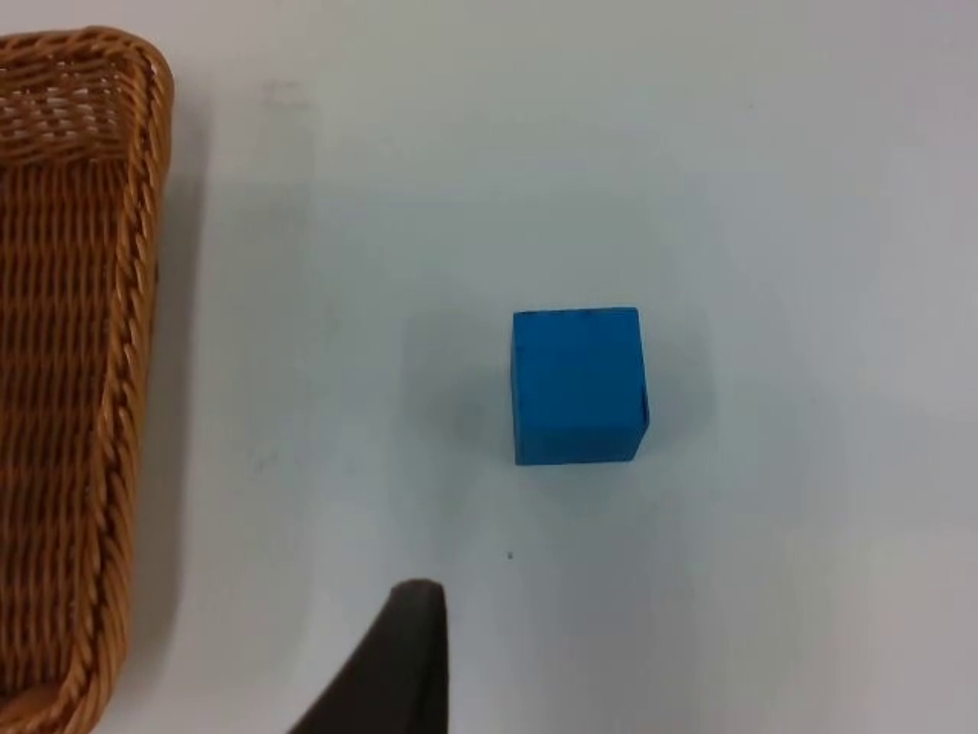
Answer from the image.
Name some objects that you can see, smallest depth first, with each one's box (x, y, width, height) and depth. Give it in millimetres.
- blue cube: [510, 307, 139, 158], 353 mm
- brown wicker basket: [0, 28, 173, 706], 426 mm

